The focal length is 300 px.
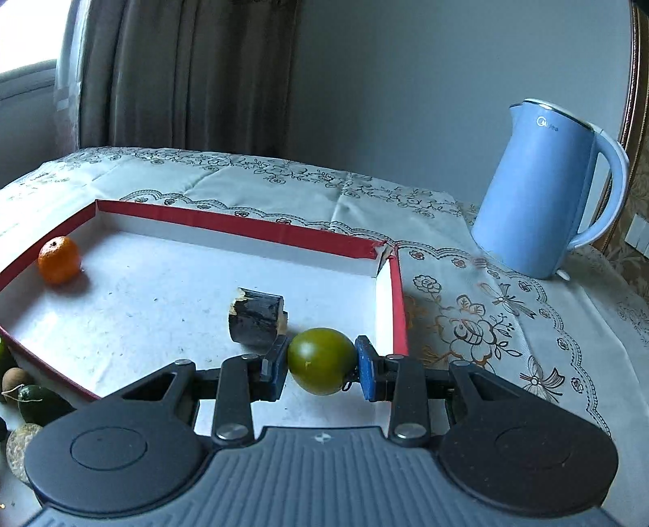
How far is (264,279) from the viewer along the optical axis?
245 mm

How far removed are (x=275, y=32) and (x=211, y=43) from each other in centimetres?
35.5

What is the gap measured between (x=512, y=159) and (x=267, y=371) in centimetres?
39.9

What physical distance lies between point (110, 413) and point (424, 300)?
0.829ft

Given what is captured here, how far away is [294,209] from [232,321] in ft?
0.758

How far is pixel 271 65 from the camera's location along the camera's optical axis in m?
1.000

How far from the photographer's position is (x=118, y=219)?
266 millimetres

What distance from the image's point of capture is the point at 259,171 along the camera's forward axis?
1.539 feet

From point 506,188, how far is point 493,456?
388 millimetres

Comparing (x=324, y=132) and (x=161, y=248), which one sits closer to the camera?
(x=161, y=248)

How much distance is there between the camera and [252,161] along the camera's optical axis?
519 millimetres

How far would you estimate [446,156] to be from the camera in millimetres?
930

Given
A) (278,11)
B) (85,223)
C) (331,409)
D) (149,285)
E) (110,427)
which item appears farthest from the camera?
(278,11)

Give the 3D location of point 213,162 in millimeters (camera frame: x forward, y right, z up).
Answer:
(487, -189, 188)

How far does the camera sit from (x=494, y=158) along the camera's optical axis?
0.846 metres

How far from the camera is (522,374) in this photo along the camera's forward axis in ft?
0.641

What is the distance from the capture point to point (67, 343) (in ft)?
0.494

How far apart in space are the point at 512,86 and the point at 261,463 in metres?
1.108

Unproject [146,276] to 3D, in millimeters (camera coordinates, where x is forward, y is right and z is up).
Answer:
(223, -146, -5)

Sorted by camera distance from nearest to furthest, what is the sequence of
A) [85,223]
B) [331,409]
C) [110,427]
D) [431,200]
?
[110,427] → [331,409] → [85,223] → [431,200]

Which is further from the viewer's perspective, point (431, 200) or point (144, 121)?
point (144, 121)

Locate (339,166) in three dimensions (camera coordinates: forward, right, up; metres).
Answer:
(1.140, 0.070, 0.405)

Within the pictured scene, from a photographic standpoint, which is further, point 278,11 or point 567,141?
point 278,11
